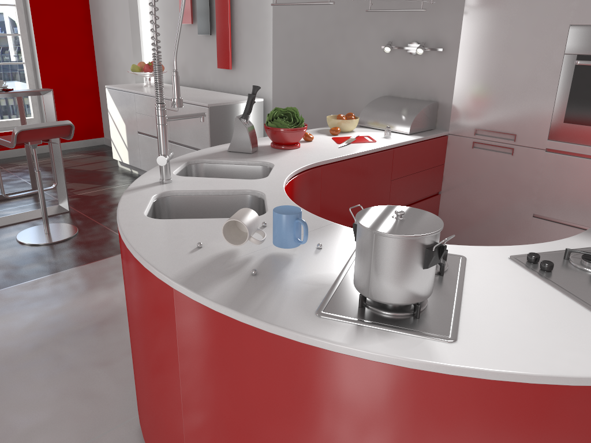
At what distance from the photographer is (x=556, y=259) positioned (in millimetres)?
1409

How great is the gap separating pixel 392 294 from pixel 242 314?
1.08 ft

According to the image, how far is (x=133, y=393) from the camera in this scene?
85.9 inches

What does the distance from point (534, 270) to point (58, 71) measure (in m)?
6.20

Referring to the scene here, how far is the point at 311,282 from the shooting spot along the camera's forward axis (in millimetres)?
1262

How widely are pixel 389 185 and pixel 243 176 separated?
92cm

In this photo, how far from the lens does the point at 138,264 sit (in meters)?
1.41

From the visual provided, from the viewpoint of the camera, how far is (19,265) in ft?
10.9

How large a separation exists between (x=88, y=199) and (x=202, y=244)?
350cm

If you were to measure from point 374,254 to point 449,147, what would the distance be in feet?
7.91

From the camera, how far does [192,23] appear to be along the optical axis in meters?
5.19

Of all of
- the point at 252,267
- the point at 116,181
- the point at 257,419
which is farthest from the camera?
the point at 116,181

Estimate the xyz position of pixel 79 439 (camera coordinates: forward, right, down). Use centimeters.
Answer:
(193, -81, 82)

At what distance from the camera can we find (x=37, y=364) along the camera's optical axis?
2355 mm

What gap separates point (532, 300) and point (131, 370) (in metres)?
1.79

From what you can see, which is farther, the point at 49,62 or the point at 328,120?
the point at 49,62

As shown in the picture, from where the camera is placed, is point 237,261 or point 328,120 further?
point 328,120

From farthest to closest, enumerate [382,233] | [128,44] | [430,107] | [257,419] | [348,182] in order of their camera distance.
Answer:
[128,44]
[430,107]
[348,182]
[257,419]
[382,233]

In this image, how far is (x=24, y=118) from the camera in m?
4.49

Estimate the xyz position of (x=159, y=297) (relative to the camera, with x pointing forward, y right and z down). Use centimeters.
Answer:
(134, -36, 20)

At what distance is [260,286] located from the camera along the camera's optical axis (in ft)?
4.07

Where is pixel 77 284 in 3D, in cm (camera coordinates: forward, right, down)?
(309, -132, 38)
